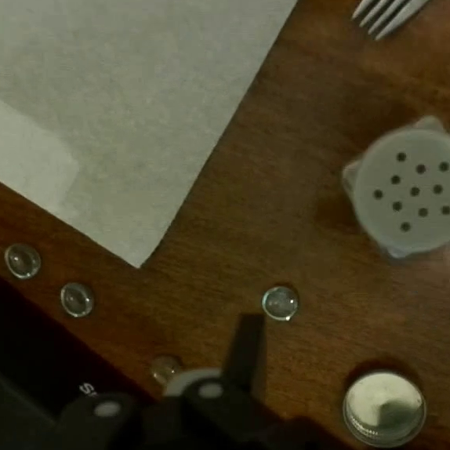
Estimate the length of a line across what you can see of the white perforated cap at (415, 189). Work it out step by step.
Physical size ~ 4.0 cm
Edge pixels: (395, 132), (437, 247)
Size in the image = sqrt((437 - 395)**2 + (247 - 132)**2) = 122 px
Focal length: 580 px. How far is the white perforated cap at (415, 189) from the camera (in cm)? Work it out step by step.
Distance = focal length * physical size / size in the image = 580 * 4.0 / 122 = 19.0 cm
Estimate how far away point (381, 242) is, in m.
0.194
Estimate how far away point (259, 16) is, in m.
0.272
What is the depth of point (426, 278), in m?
0.291
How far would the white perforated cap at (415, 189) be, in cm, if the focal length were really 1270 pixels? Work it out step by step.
Distance = focal length * physical size / size in the image = 1270 * 4.0 / 122 = 41.6 cm
